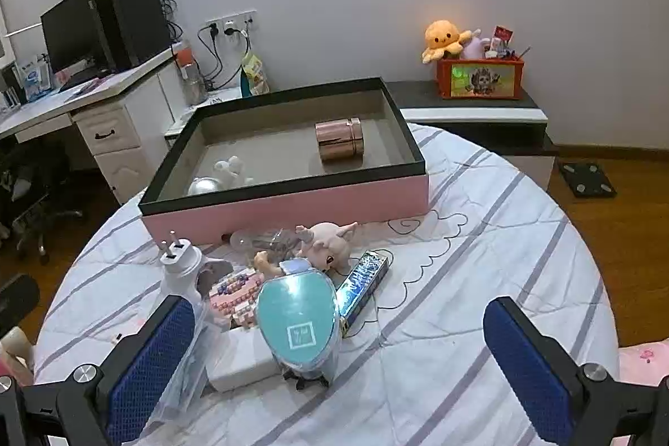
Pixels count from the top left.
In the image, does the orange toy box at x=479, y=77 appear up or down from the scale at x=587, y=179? Up.
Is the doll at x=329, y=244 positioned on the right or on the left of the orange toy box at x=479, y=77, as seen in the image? Left.
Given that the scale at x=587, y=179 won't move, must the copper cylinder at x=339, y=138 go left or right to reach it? Right.
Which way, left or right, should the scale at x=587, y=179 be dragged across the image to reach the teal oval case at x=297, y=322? Left.
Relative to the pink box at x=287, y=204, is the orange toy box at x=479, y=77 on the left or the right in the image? Right.
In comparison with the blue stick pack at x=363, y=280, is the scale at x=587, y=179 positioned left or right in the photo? Right.
